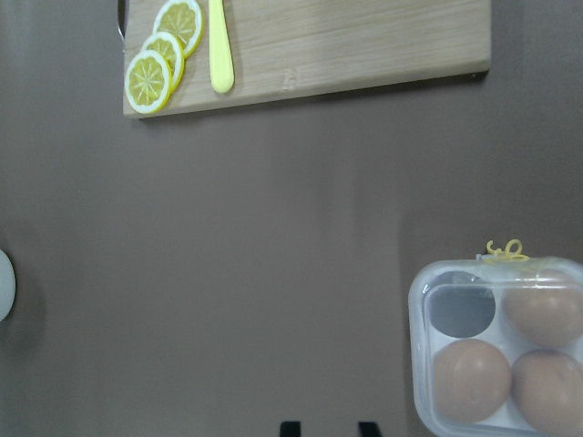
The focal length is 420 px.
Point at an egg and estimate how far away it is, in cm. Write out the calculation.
Position in the image: (472, 377)
Edge pixels: (434, 381), (510, 381)
Span in pixels = 510 - 434 = 76 px
True span ≈ 4.0 cm
Depth = focal length × true span / span in pixels = 420 × 4.0 / 76 = 22.1 cm
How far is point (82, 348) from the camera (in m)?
0.462
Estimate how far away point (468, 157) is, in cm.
28.7
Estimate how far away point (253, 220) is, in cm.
36.5
